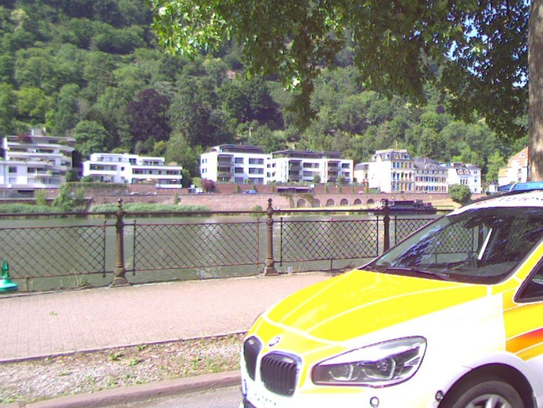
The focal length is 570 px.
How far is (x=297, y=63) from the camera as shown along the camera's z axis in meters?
10.0

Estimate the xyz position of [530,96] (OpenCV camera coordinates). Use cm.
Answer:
(405, -161, 844)

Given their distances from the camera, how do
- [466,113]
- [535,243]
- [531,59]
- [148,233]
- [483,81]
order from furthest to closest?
[466,113], [483,81], [148,233], [531,59], [535,243]

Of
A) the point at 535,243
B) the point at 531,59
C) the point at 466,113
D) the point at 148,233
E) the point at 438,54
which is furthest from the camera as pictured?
the point at 466,113

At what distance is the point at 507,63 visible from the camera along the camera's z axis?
16.8 meters

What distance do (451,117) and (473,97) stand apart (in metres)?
0.91

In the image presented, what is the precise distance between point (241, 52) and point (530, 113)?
15.6ft

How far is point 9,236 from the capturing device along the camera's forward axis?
8698 millimetres

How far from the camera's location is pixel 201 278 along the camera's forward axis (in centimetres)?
949

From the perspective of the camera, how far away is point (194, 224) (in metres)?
9.73

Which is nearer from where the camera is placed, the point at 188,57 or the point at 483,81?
the point at 188,57

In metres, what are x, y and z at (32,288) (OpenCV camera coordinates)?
(-3.36, 1.15, 8.72)

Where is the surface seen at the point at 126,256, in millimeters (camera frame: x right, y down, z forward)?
(-2282, 792, 9589)

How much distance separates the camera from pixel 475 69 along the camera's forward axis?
16.3 m

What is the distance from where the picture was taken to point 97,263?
9244mm

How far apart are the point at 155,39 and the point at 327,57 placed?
4.87 metres

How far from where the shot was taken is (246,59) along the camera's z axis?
401 inches

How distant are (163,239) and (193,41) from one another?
3161 mm

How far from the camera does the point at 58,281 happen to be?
931cm

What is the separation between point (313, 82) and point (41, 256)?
5072 mm

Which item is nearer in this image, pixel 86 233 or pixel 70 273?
pixel 86 233

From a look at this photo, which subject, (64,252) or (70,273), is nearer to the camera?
(64,252)

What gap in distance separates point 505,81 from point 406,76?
3000 mm
